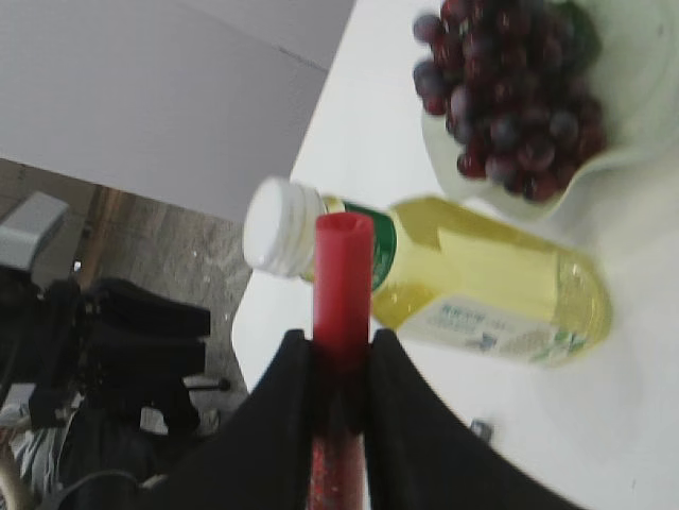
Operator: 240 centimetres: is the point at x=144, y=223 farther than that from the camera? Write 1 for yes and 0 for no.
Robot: 1
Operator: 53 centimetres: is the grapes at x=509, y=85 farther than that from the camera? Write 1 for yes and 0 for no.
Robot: 0
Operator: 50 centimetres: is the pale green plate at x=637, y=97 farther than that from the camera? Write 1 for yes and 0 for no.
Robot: 0
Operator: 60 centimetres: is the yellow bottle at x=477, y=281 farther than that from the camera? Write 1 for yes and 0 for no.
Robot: 0
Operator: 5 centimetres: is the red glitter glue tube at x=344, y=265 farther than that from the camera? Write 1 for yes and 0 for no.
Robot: 1
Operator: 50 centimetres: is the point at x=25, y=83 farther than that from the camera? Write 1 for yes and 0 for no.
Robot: 1
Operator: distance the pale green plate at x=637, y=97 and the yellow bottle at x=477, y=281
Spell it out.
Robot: sixteen centimetres
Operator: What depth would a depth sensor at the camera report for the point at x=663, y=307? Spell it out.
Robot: twenty-seven centimetres
